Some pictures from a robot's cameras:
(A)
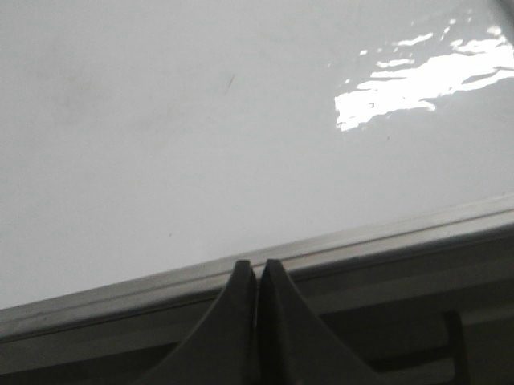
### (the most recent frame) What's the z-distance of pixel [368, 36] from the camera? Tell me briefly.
Depth: 270 mm.

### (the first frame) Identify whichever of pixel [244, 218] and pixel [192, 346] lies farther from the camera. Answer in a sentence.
Pixel [244, 218] sits farther back.

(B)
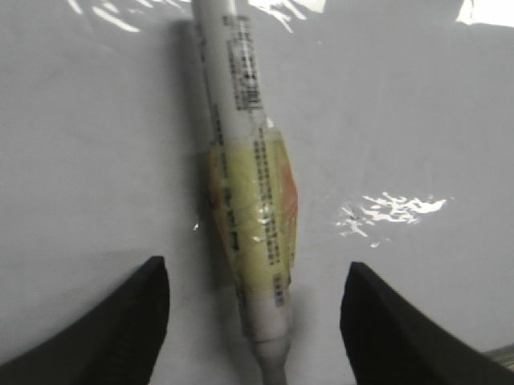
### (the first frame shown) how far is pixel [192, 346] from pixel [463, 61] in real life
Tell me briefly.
Close to 248 mm.

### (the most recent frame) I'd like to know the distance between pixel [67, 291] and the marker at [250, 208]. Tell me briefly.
approx 57 mm

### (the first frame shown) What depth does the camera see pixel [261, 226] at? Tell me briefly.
Roughly 257 mm from the viewpoint.

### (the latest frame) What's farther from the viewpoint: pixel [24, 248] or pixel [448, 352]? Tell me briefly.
Pixel [24, 248], by depth.

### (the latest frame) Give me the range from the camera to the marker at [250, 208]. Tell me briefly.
Close to 103 mm.

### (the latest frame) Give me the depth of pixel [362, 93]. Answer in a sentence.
It's 142 mm away.

